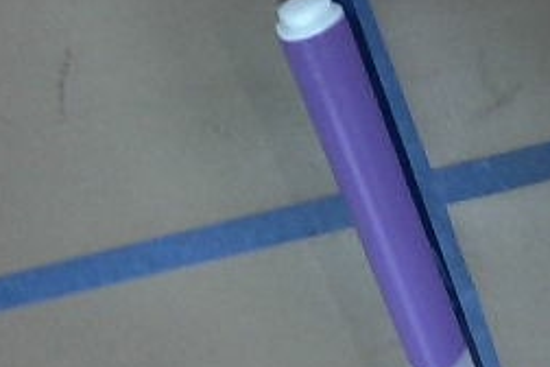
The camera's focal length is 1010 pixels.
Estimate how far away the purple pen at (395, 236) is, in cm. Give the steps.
Real span ~ 1.3 cm
Endpoints: (365, 248), (422, 227)
Apparent span = sqrt((422 - 365)**2 + (248 - 227)**2) = 61 px
Distance = focal length * real span / apparent span = 1010 * 1.3 / 61 = 21.5 cm
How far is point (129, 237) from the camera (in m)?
0.233
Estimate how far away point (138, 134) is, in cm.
22.2
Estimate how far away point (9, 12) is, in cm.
21.2
